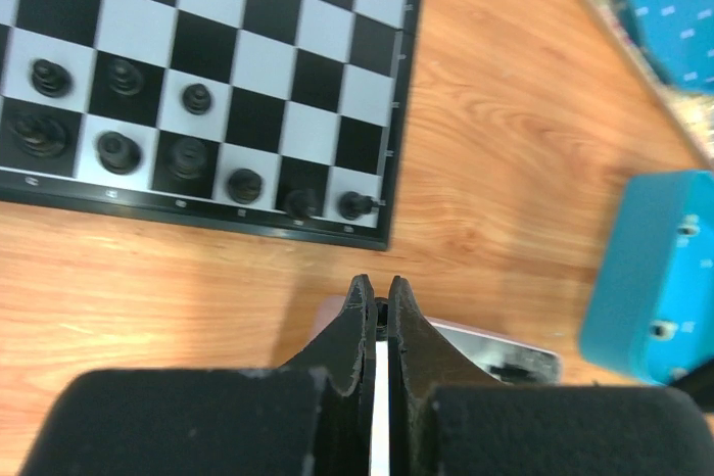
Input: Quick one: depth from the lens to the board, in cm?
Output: 25.4 cm
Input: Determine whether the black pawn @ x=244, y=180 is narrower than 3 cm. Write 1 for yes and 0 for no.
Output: 1
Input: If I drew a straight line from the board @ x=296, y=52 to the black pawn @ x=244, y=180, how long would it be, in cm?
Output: 8.1 cm
